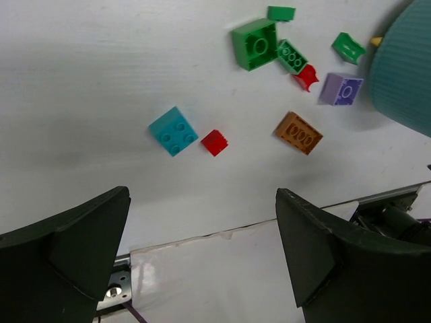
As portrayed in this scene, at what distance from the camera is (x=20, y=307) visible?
2.74 inches

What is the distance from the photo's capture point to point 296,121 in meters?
0.307

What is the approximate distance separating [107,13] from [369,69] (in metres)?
0.295

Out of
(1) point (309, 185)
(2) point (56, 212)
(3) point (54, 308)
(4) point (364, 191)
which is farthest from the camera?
(4) point (364, 191)

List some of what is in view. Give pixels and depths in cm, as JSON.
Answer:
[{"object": "turquoise brick", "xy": [174, 130], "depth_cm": 23.5}, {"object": "small red brick", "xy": [214, 143], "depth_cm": 26.7}]

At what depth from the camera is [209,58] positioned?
0.231 m

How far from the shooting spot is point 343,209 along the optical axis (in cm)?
47.9

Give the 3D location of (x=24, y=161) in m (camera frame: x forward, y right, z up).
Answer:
(0.217, -0.155, 0.002)

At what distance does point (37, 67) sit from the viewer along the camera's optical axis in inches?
7.30

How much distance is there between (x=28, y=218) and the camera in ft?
0.809

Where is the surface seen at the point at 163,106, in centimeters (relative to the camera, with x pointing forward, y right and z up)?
(23.9, -4.3, 5.2)

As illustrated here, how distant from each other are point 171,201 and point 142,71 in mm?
150

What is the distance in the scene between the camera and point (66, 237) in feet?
0.287

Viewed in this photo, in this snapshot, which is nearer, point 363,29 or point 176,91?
point 176,91

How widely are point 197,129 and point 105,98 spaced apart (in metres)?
0.090

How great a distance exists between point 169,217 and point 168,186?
0.158 feet

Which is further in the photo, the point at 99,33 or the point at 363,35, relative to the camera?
the point at 363,35

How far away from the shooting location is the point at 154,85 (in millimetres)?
225
